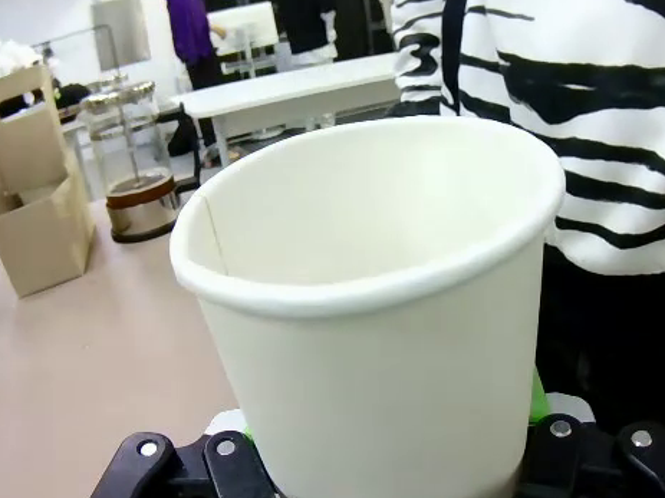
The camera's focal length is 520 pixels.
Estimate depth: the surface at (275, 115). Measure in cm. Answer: 148.2 cm.
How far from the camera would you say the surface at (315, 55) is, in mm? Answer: 4082 mm.
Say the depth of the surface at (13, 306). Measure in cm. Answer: 47.4 cm.
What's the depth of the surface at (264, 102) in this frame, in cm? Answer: 143.9 cm.
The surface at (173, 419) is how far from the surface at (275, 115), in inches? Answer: 50.4 in.
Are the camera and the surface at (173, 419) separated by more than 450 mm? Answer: No.
